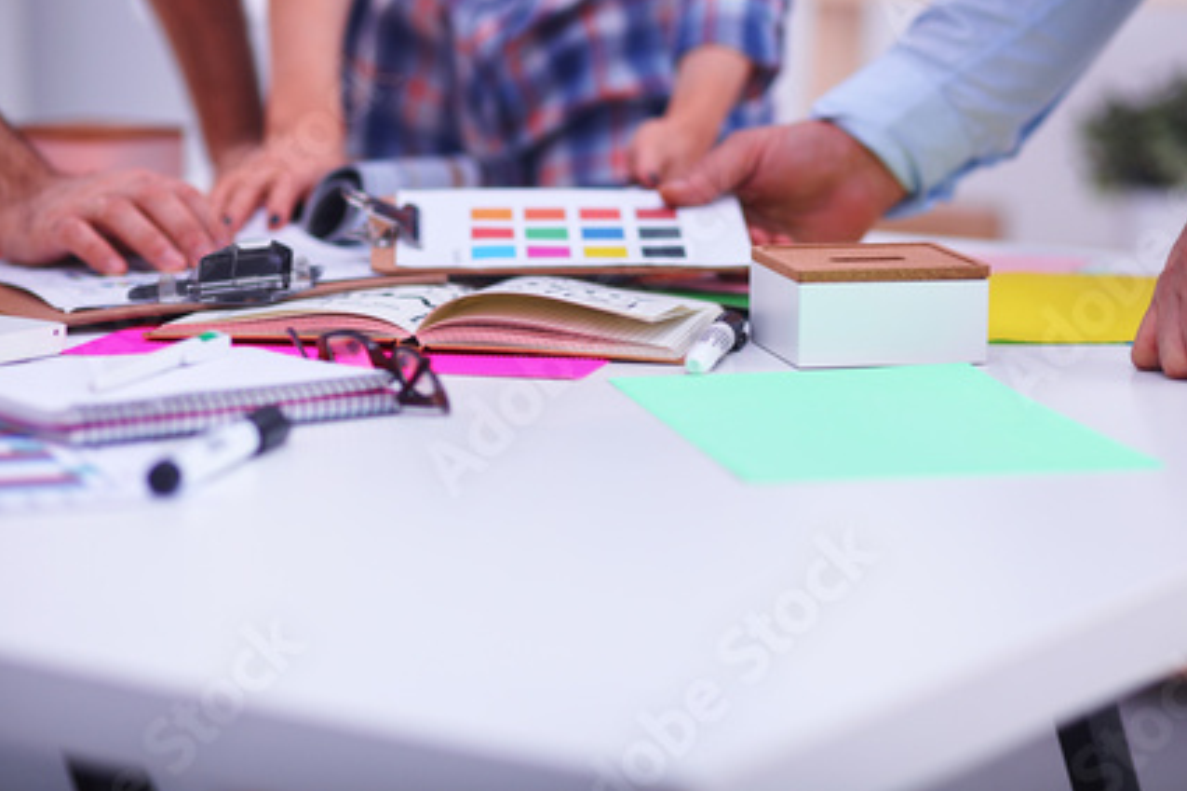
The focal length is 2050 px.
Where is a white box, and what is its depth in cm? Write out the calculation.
Location: (870, 303)
Edges: (749, 300), (987, 308)
Size in pixels = sqrt((987 - 749)**2 + (308 - 300)**2) = 238 px
Actual size ~ 11.7 cm
Distance = focal length * actual size / size in pixels = 2050 * 11.7 / 238 = 100.8 cm
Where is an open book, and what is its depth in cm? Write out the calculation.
Location: (481, 317)
Edges: (157, 328), (716, 317)
Size in pixels = sqrt((716 - 157)**2 + (328 - 317)**2) = 559 px
Actual size ~ 28.2 cm
Distance = focal length * actual size / size in pixels = 2050 * 28.2 / 559 = 103.4 cm
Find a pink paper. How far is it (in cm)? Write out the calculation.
Location: (437, 361)
Edges: (68, 350), (599, 367)
Size in pixels = sqrt((599 - 68)**2 + (367 - 350)**2) = 531 px
Actual size ~ 26.0 cm
Distance = focal length * actual size / size in pixels = 2050 * 26.0 / 531 = 100.4 cm
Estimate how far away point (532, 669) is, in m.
0.684
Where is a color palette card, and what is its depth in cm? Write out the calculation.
Location: (571, 230)
Edges: (375, 264), (747, 233)
Size in pixels = sqrt((747 - 375)**2 + (264 - 233)**2) = 373 px
Actual size ~ 21.1 cm
Distance = focal length * actual size / size in pixels = 2050 * 21.1 / 373 = 116.0 cm
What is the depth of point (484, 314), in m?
1.036
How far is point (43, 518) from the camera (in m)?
0.789
